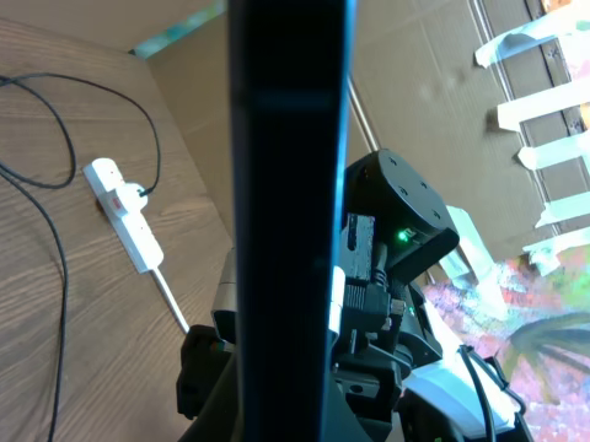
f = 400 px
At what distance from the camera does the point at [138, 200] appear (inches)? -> 26.3
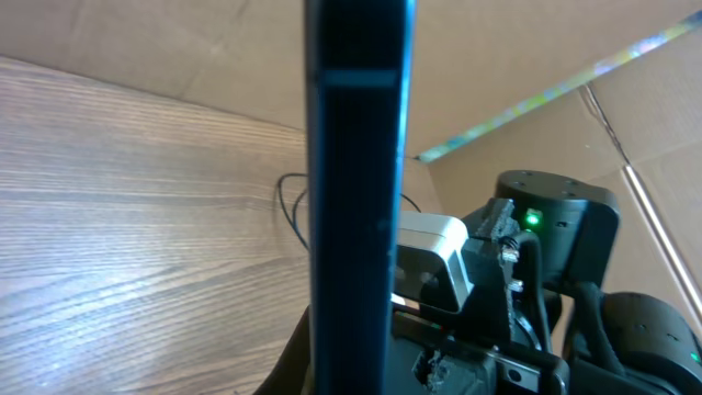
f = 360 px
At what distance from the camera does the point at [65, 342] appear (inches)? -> 13.3
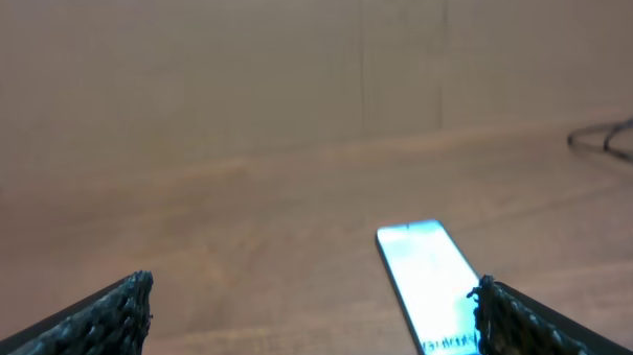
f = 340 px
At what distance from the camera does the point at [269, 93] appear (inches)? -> 23.1
